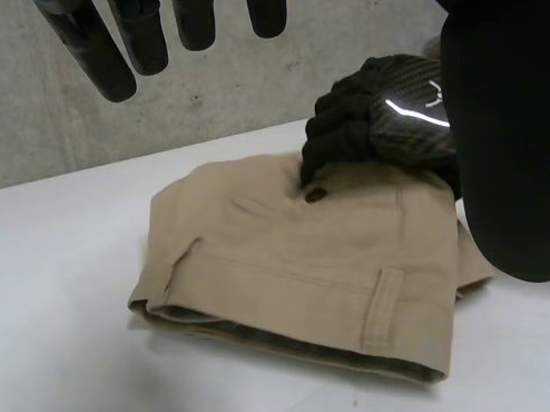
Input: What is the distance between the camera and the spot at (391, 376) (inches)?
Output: approximately 9.3 inches
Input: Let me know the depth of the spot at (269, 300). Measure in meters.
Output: approximately 0.256 meters
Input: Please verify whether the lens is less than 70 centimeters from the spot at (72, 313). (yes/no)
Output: yes
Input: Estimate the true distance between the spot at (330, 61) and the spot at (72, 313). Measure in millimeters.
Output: approximately 677 millimeters
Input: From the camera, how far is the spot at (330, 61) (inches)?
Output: approximately 32.8 inches
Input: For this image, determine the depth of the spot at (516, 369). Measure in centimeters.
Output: approximately 24.3 centimeters
